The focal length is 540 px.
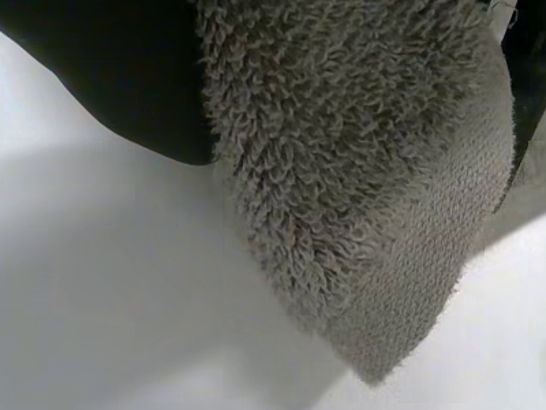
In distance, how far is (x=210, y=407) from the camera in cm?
15.7

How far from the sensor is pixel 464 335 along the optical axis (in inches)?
8.16

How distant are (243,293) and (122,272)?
38mm

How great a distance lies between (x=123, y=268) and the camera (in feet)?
0.525

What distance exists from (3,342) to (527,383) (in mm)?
191

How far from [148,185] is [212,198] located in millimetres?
21

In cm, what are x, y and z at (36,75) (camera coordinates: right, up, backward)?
(-7.4, 4.0, -17.1)

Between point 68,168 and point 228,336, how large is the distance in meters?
0.070

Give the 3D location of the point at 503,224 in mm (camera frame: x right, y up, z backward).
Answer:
(106, -9, -242)

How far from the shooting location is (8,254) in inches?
5.91

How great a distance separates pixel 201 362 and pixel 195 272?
2.7 centimetres

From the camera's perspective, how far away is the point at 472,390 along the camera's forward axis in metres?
0.200

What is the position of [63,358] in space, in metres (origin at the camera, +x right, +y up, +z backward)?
(-0.056, -0.041, -0.147)

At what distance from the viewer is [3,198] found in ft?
0.507

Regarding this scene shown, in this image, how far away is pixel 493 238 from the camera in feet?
0.771

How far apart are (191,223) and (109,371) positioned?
49 mm

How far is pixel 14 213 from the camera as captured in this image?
154mm

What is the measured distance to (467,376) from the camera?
0.201 meters
